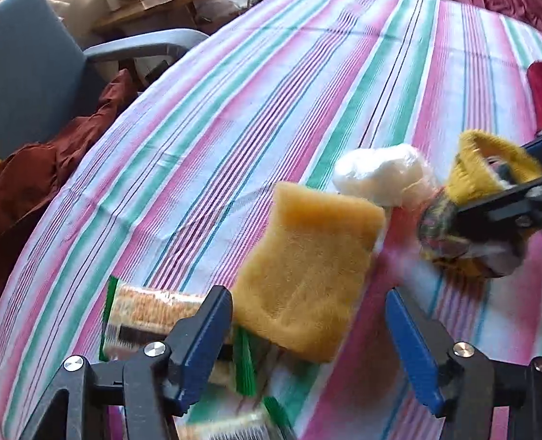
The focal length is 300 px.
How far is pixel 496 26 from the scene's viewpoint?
11.04 inches

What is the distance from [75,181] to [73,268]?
11.9cm

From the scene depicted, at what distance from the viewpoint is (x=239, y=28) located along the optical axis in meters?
0.400

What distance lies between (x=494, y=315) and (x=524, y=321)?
0.074ft

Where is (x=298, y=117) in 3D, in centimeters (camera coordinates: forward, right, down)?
(25.0, 2.3, -9.0)

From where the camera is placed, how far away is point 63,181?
31.7 centimetres

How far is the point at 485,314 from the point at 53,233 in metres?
0.383

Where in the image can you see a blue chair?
(11, 67)

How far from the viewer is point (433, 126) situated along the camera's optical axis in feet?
0.683

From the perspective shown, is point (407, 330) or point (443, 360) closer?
point (443, 360)

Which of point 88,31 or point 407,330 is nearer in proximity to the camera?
point 407,330

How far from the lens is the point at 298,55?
310 mm

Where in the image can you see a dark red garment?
(11,188)

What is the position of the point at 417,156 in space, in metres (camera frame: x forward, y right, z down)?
(0.166, 0.090, -0.040)

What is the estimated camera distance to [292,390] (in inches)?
5.57

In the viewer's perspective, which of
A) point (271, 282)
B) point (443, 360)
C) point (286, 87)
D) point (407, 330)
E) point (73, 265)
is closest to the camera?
point (443, 360)

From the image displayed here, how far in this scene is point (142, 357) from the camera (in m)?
0.073

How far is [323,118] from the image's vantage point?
0.792 ft

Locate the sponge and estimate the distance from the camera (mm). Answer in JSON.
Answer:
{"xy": [310, 265], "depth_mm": 130}

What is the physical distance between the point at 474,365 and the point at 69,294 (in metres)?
0.283
